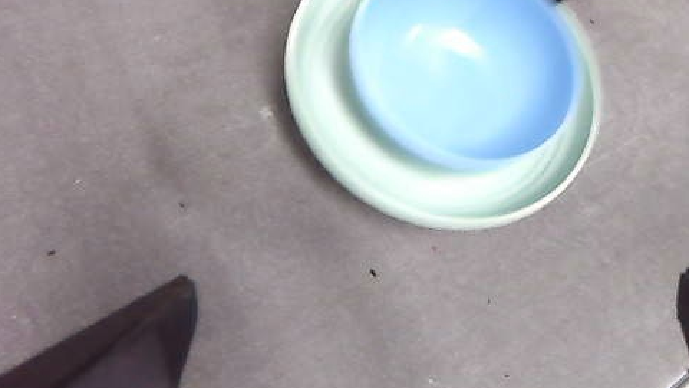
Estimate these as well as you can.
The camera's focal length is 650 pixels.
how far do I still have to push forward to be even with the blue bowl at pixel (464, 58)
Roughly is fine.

36 centimeters

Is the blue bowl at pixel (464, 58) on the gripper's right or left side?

Right

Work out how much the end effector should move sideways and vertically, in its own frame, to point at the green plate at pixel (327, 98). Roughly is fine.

Left 7 centimeters and down 6 centimeters

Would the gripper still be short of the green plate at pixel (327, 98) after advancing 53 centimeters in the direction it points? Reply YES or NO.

NO

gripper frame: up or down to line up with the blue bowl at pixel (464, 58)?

Down

